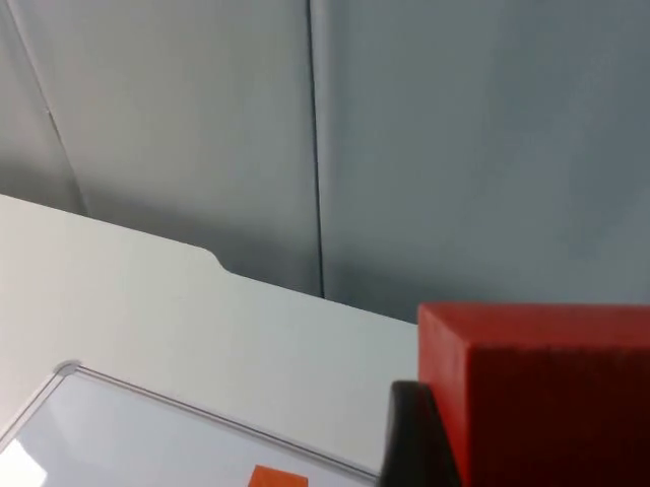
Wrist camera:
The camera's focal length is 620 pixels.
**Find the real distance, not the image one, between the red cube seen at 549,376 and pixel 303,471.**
0.562 meters.

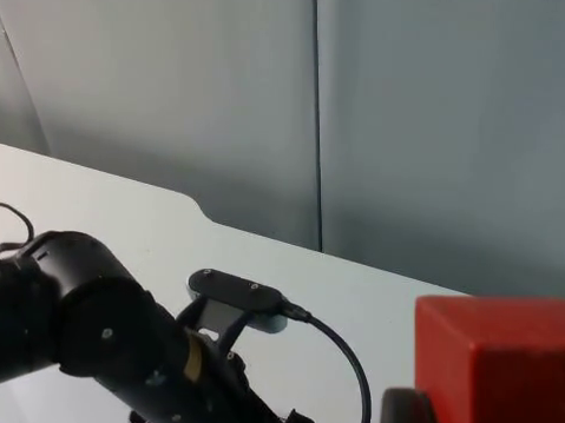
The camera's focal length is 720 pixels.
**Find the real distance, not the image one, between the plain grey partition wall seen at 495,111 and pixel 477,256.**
0.189 meters.

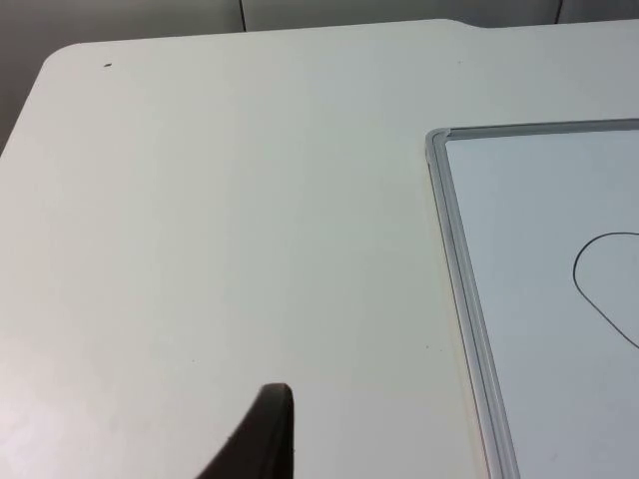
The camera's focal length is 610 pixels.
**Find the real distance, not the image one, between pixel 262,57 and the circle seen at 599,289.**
0.449 meters.

